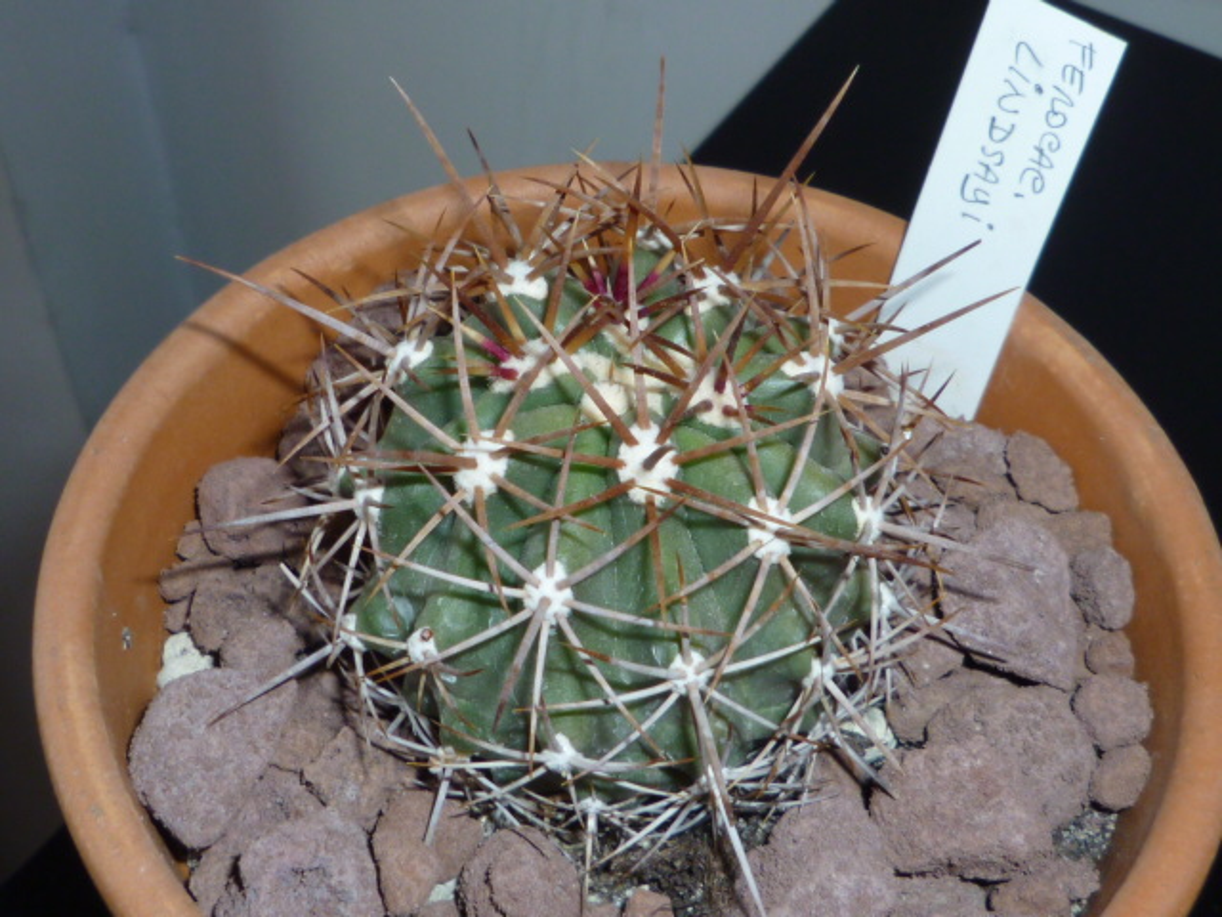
Is the cactus crown small enough across to fit a 20 centimetres opening?
yes
Looking at this photo, what's the depth of the white woolly areole seen at column 638, row 465, in cm?
24.8 centimetres
